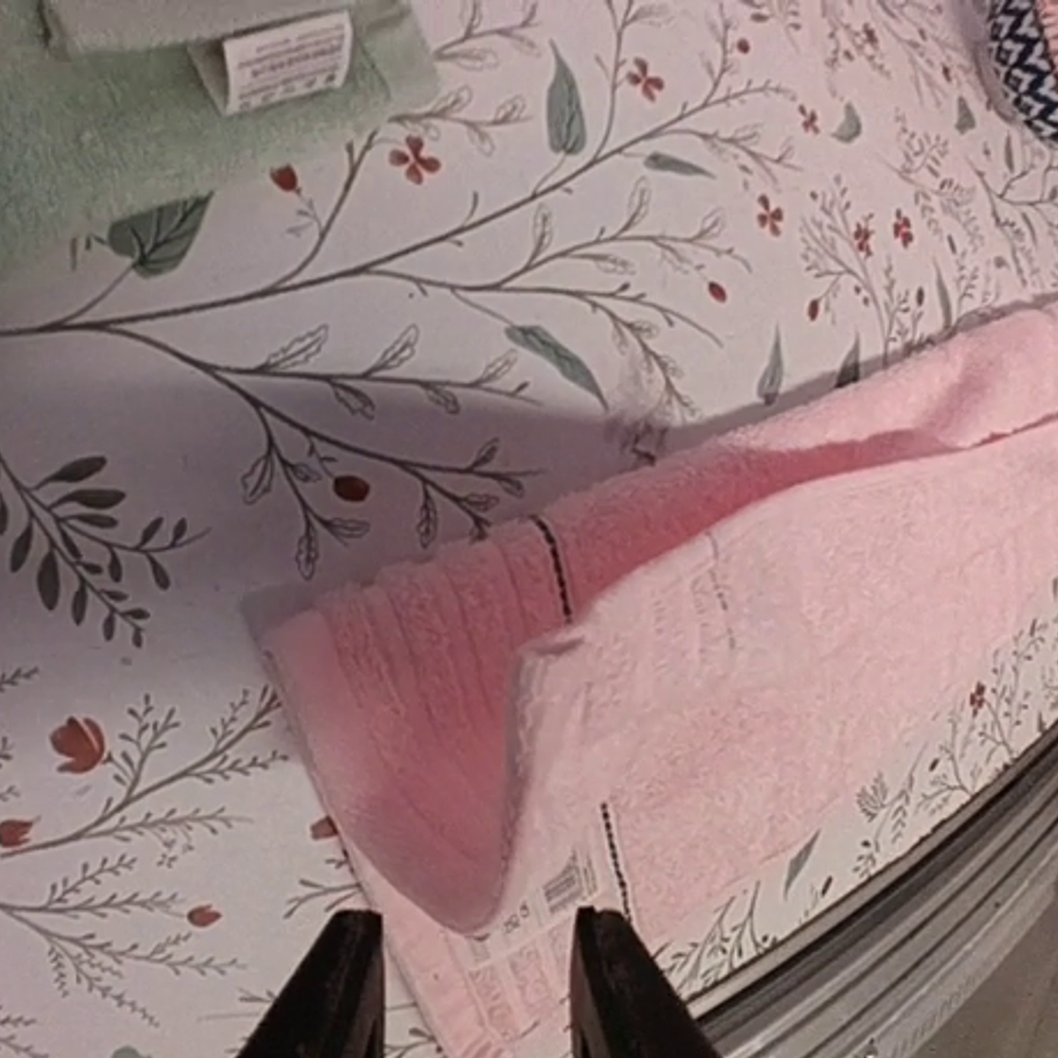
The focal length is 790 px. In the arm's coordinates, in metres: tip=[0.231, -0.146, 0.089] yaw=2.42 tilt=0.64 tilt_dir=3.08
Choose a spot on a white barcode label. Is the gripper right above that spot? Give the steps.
White barcode label: pixel (255, 70)
Going straight down, the gripper lands at: (285, 755)
Offset right in the image ≈ -0.014 m
Offset up in the image ≈ 0.138 m
Image right, in the arm's axes = (cos(yaw), sin(yaw)) = (cos(2.42), sin(2.42)) = (-0.751, 0.661)
Image up, in the arm's axes = (-sin(yaw), cos(yaw)) = (-0.661, -0.751)
Move = offset right × image right + offset up × image up = -0.014 × (-0.751, 0.661) + 0.138 × (-0.661, -0.751) = (-0.081, -0.113) m
Goal = tip + move = (0.231, -0.146) + (-0.081, -0.113) = (0.150, -0.259) m
Length of the move = √((-0.081)² + (-0.113)²) = 0.139 m
Lined up (within 0.02 m)? 0.139 ≥ 0.02, so no
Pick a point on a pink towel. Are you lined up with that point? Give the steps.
Pink towel: pixel (701, 587)
Going straight down, the gripper lands at: (285, 755)
Offset right in the image ≈ 0.068 m
Offset up in the image ≈ 0.038 m
Image right, in the arm's axes = (cos(yaw), sin(yaw)) = (cos(2.42), sin(2.42)) = (-0.751, 0.661)
Image up, in the arm's axes = (-sin(yaw), cos(yaw)) = (-0.661, -0.751)
Move = offset right × image right + offset up × image up = 0.068 × (-0.751, 0.661) + 0.038 × (-0.661, -0.751) = (-0.076, 0.016) m
Goal = tip + move = (0.231, -0.146) + (-0.076, 0.016) = (0.155, -0.130) m
Length of the move = √((-0.076)² + 0.016²) = 0.078 m
Lined up (within 0.02 m)? 0.078 ≥ 0.02, so no
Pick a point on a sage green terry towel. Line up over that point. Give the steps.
Sage green terry towel: pixel (17, 148)
Going straight down, the gripper lands at: (285, 755)
Offset right in the image ≈ -0.056 m
Offset up in the image ≈ 0.118 m
Image right, in the arm's axes = (cos(yaw), sin(yaw)) = (cos(2.42), sin(2.42)) = (-0.751, 0.661)
Image up, in the arm's axes = (-sin(yaw), cos(yaw)) = (-0.661, -0.751)
Move = offset right × image right + offset up × image up = -0.056 × (-0.751, 0.661) + 0.118 × (-0.661, -0.751) = (-0.036, -0.126) m
Goal = tip + move = (0.231, -0.146) + (-0.036, -0.126) = (0.195, -0.272) m
Length of the move = √((-0.036)² + (-0.126)²) = 0.131 m
Already lined up (within 0.02 m)? 0.131 ≥ 0.02, so no
